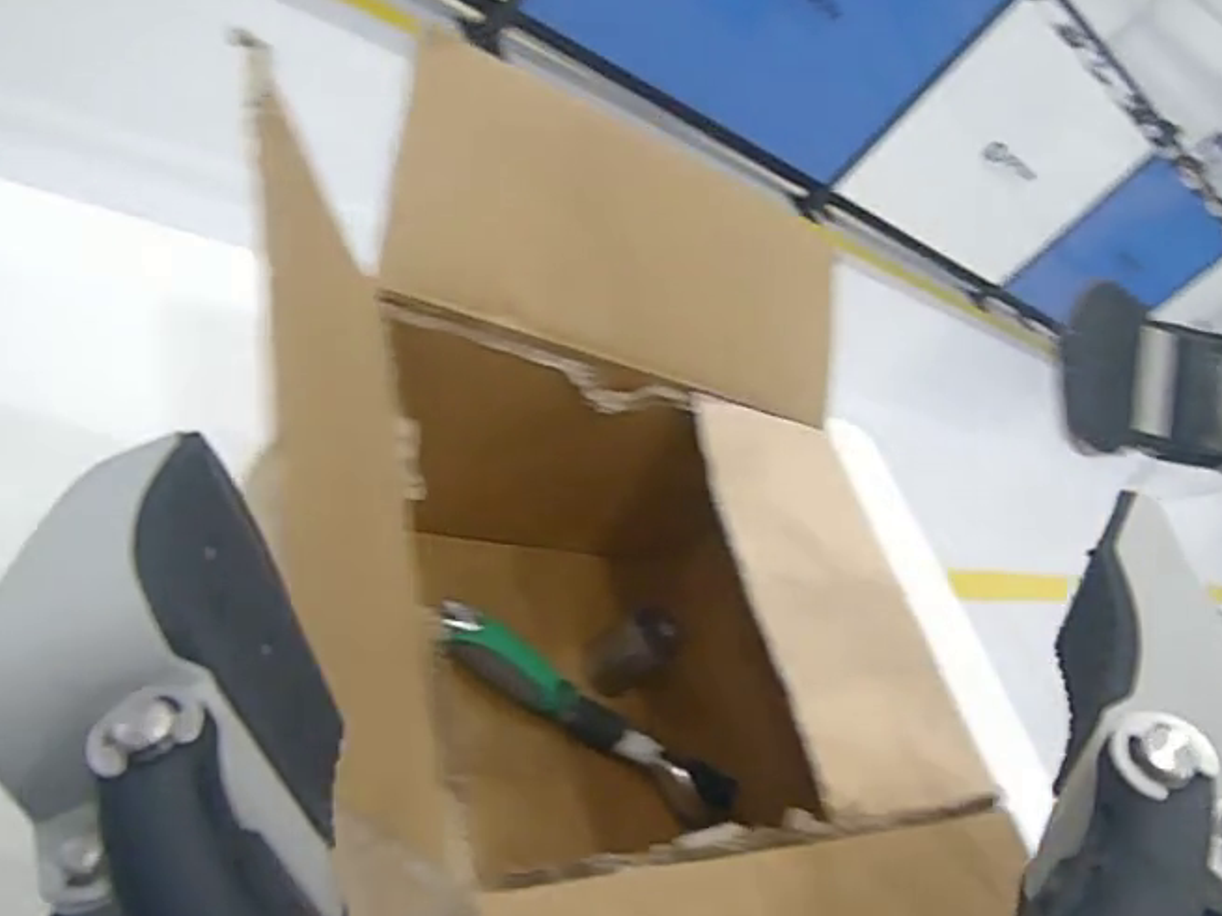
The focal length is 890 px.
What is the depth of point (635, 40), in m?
2.583
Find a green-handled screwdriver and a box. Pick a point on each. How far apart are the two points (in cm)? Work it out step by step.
Green-handled screwdriver: at (478, 642), depth ≈ 46.2 cm
Box: at (562, 411), depth ≈ 46.1 cm
Gap in the image plane ≈ 12.8 cm
Depth gap = 46.2 - 46.1 = 0.1 cm
Distance = √(gap in the image plane² + depth gap²) = √(12.8² + 0.1²) = 12.8 cm
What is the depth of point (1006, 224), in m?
3.814
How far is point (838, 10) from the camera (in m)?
2.705
